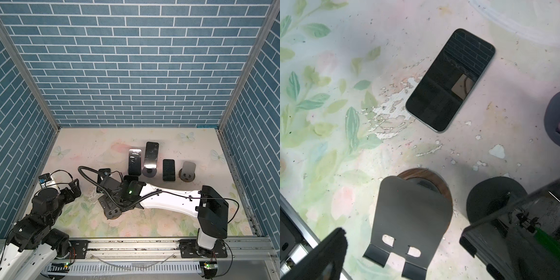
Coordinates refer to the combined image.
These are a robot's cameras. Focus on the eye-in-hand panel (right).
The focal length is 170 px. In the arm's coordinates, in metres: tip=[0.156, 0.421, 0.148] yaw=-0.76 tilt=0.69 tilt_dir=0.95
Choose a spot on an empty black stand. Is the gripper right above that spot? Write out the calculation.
Empty black stand: at (412, 216)
Going straight down, the gripper lands at: (429, 214)
Error right in the picture ≈ -0.016 m
Error up in the picture ≈ -0.002 m
Picture right, in the arm's axes = (cos(yaw), sin(yaw)) = (cos(-0.76), sin(-0.76)) = (0.725, -0.689)
Picture up, in the arm's axes = (-sin(yaw), cos(yaw)) = (0.689, 0.725)
Move = error right · picture right + error up · picture up = -0.016 · (0.725, -0.689) + (-0.002) · (0.689, 0.725) = (-0.013, 0.010) m
New position = tip + move = (0.156, 0.421) + (-0.013, 0.010) = (0.143, 0.431) m
Distance to move = √((-0.013)² + 0.010²) = 0.016 m
Lined up (within 0.02 m)? 0.016 < 0.02, so yes
